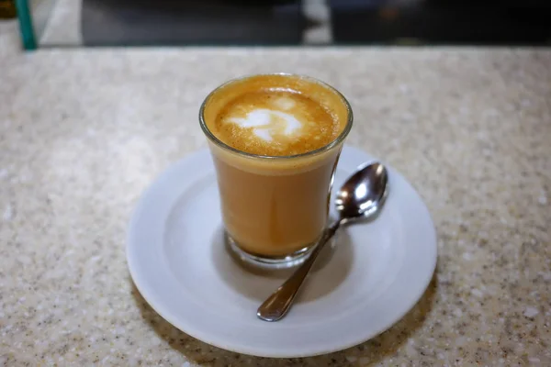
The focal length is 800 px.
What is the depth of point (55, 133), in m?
0.479
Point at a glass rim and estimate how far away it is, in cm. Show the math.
Pixel: (276, 157)
Endpoints: (199, 120), (352, 118)
Span in pixels = sqrt((352 - 199)^2 + (120 - 118)^2) = 153 px
Physical span ≈ 6.8 cm
Depth = focal length * physical span / span in pixels = 800 * 6.8 / 153 = 35.6 cm
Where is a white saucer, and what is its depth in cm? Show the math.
Pixel: (237, 293)
Endpoints: (127, 254), (430, 279)
Span in pixels = sqrt((430 - 127)^2 + (279 - 254)^2) = 304 px
Physical span ≈ 13.9 cm
Depth = focal length * physical span / span in pixels = 800 * 13.9 / 304 = 36.6 cm
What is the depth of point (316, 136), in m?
0.369
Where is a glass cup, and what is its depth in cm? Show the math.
Pixel: (275, 186)
Endpoints: (269, 267), (280, 74)
Span in pixels = sqrt((280 - 269)^2 + (267 - 74)^2) = 193 px
Physical span ≈ 9.0 cm
Depth = focal length * physical span / span in pixels = 800 * 9.0 / 193 = 37.3 cm
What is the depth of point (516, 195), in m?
0.433
